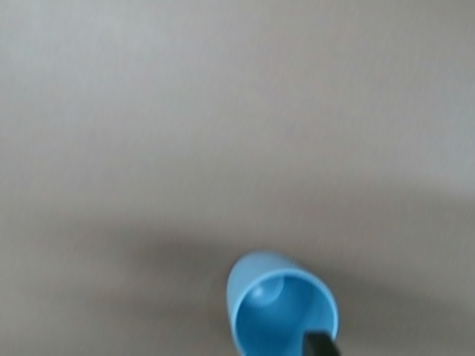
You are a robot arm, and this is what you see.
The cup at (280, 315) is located 31.6 cm from the end effector's fingertips.
